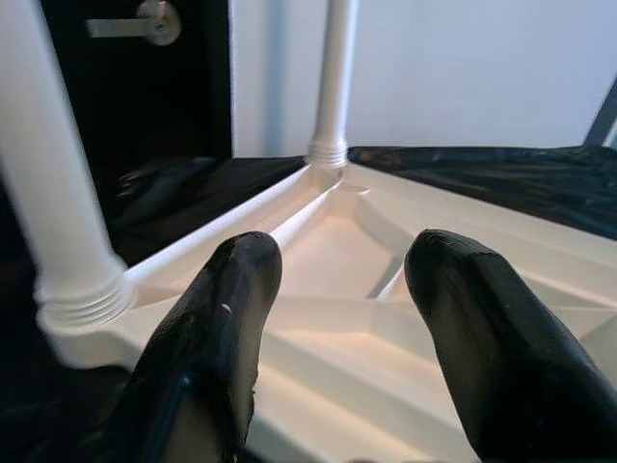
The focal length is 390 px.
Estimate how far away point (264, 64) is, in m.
0.613
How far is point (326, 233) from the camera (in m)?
0.406
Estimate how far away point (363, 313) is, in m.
0.295
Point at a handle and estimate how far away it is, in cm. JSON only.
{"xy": [146, 19], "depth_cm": 62.5}
